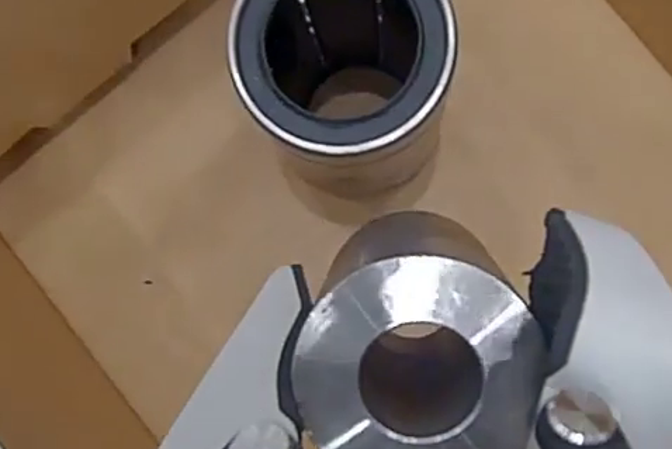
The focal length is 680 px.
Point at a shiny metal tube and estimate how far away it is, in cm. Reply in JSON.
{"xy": [343, 37], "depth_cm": 17.0}
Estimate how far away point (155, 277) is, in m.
0.22
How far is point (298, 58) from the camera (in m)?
0.17
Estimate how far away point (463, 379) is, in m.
0.10
